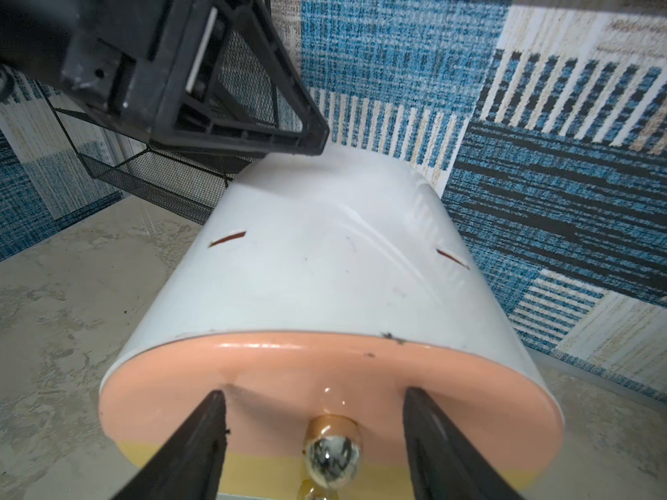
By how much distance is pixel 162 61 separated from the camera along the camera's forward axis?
10.0cm

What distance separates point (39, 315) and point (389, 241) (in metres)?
0.493

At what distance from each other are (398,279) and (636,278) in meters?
0.377

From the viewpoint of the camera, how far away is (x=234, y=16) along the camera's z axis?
0.114 m

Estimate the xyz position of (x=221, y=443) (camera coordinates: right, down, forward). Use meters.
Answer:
(-0.036, 0.058, 0.089)

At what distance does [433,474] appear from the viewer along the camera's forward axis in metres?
0.079

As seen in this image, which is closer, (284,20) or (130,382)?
(130,382)

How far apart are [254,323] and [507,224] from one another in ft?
1.188

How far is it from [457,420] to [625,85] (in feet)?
1.061

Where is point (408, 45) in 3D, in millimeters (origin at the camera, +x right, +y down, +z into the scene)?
(80, -207, 307)

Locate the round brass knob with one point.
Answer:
(331, 450)

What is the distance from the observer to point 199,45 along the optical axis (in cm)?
10.7

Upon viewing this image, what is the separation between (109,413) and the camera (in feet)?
0.384

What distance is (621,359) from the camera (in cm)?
39.3

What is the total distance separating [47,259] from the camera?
435 millimetres

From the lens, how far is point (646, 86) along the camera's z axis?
0.847 ft

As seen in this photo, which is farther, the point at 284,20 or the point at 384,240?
the point at 284,20

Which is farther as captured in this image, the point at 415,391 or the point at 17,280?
the point at 17,280
